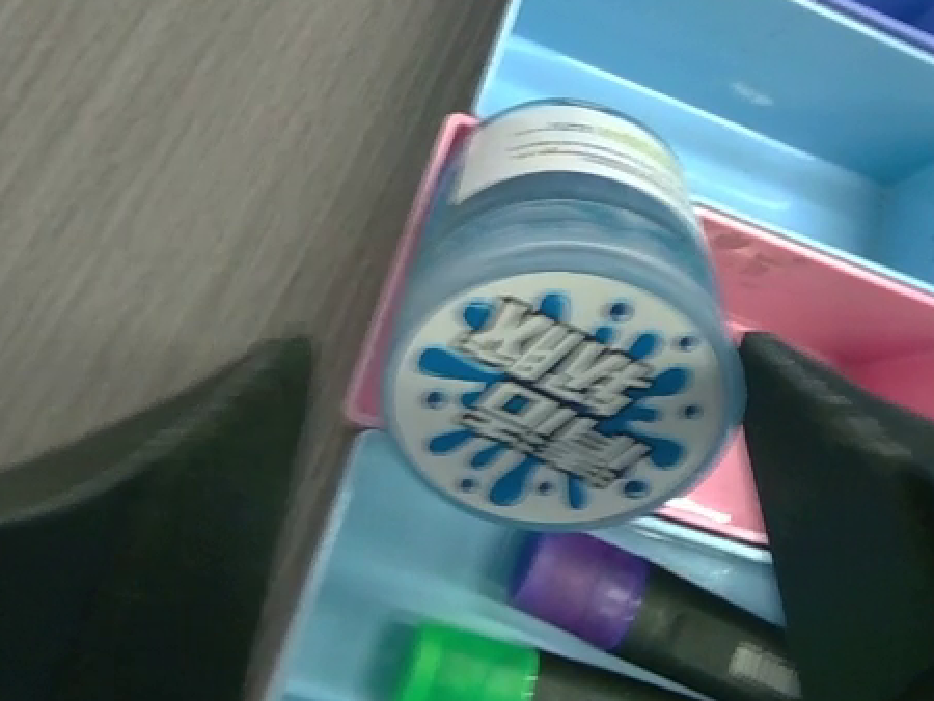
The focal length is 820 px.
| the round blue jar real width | 59 millimetres |
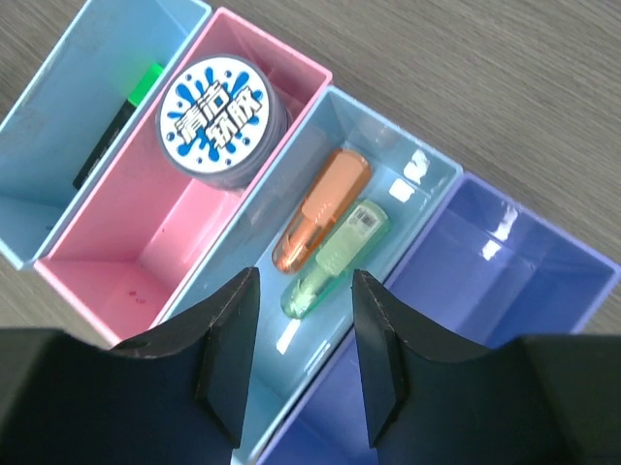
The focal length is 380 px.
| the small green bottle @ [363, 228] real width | 22 millimetres |
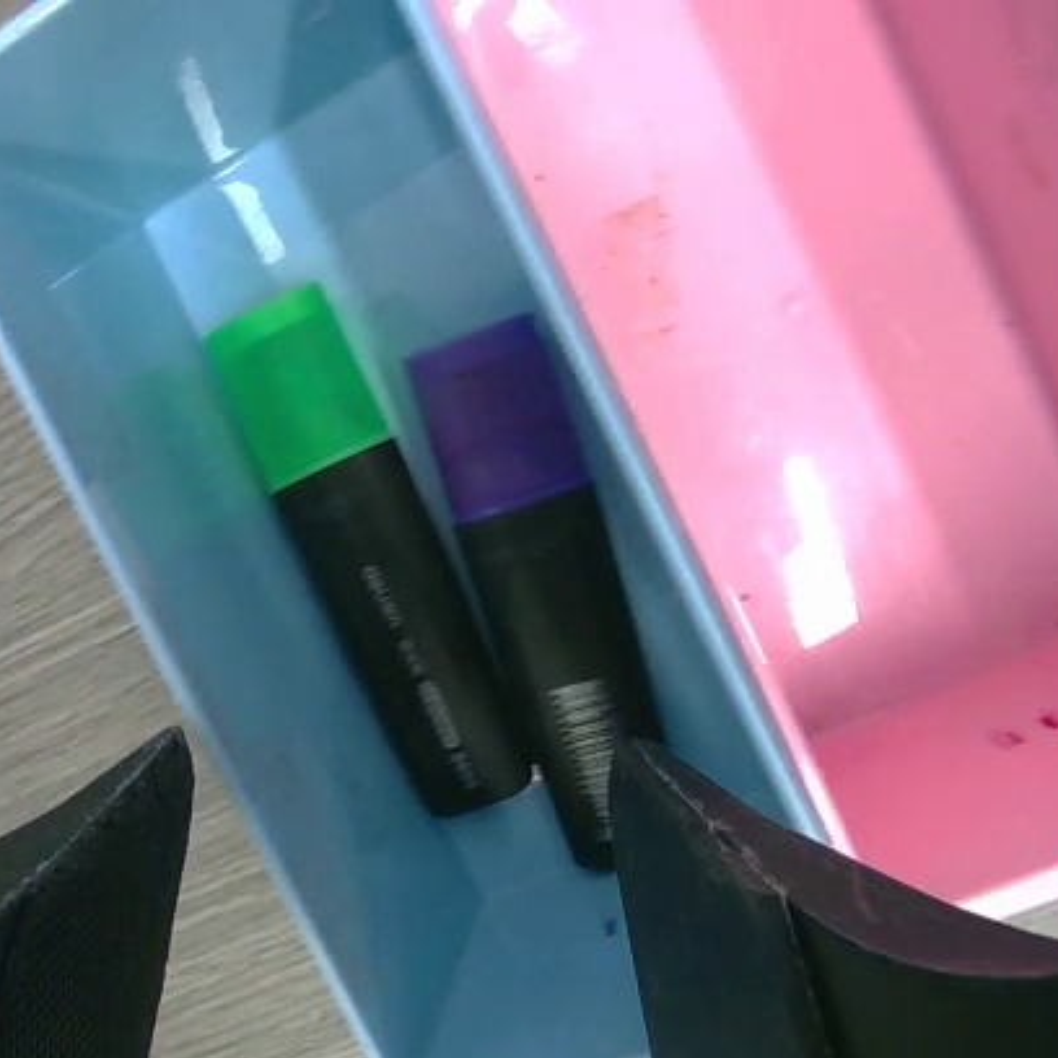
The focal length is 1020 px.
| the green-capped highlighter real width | 25 millimetres |
